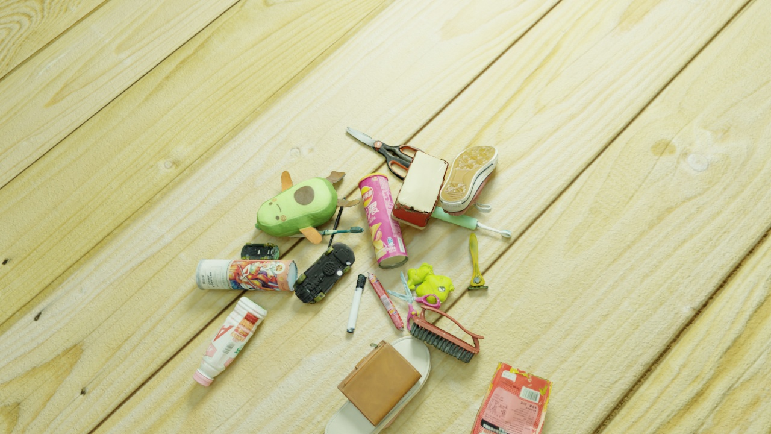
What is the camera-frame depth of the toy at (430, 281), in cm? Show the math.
Edges: (408, 270), (447, 297)
Real size parallel to the image plane ≈ 10.1 cm
Apparent size = √((447 - 408)² + (297 - 270)²) = 47 px
Focal length ≈ 550 px
Depth = focal length × real size / apparent size = 550 × 10.1 / 47 = 118.2 cm
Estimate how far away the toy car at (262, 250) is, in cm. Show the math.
Edges: (241, 251), (279, 251)
Real size parallel to the image plane ≈ 8.8 cm
Apparent size = 279 - 241 = 38 px
Depth = focal length × real size / apparent size = 550 × 8.8 / 38 = 127.4 cm
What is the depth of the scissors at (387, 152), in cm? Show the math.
Edges: (346, 129), (411, 163)
Real size parallel to the image plane ≈ 17.8 cm
Apparent size = √((411 - 346)² + (163 - 129)²) = 73 px
Depth = focal length × real size / apparent size = 550 × 17.8 / 73 = 134.1 cm
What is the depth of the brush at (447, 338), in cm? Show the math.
Edges: (409, 315), (479, 351)
Real size parallel to the image plane ≈ 15.7 cm
Apparent size = √((479 - 409)² + (351 - 315)²) = 79 px
Depth = focal length × real size / apparent size = 550 × 15.7 / 79 = 109.3 cm
